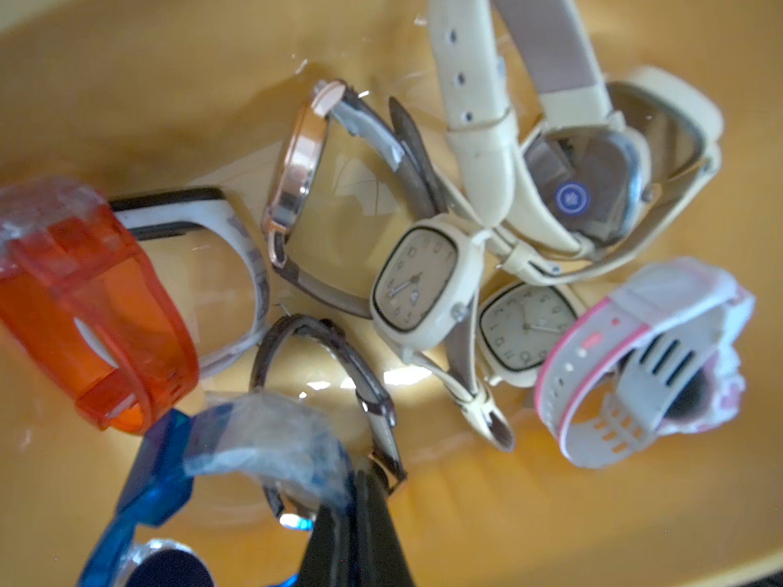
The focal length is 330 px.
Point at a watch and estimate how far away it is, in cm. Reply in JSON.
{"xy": [663, 329], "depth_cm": 8.1}
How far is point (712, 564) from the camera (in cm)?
8.9
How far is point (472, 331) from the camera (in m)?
0.112
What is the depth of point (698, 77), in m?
0.087
